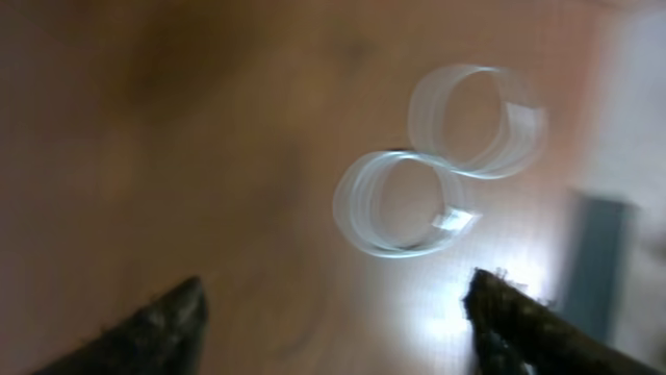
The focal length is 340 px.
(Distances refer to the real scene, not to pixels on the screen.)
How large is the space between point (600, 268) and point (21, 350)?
24.50 inches

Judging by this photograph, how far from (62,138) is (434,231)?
1.299 ft

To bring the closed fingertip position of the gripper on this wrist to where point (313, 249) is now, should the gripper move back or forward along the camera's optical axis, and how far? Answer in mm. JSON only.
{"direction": "forward", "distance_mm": 253}

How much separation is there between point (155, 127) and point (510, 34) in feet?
1.194

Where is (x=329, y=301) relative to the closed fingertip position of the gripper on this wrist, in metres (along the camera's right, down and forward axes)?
(0.000, 0.086, 0.257)

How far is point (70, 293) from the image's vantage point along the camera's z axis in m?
0.361

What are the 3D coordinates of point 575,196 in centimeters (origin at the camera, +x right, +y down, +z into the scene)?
(24.5, 1.0, 33.3)

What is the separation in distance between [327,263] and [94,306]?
258 millimetres

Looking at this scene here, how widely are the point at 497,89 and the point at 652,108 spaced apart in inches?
5.92

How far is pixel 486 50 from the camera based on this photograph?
0.326 meters

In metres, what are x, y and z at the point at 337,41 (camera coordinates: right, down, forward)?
(0.008, -0.142, 0.330)

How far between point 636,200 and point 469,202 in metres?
0.164

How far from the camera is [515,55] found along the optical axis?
0.325 metres

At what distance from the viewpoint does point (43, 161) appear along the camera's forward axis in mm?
351

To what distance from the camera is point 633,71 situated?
1.058 feet

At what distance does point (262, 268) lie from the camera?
35.1 centimetres

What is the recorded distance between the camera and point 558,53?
0.324m

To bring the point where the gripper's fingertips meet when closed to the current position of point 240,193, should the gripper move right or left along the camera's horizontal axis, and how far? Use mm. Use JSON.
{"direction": "left", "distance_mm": 91}

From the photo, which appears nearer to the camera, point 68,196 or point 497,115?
point 497,115

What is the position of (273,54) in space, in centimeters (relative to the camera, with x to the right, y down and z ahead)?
(-5.6, -13.0, 33.4)

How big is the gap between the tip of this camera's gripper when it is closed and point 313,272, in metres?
0.261

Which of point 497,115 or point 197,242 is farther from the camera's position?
point 197,242

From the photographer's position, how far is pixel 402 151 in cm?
33.7

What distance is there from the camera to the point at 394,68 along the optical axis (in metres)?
0.331
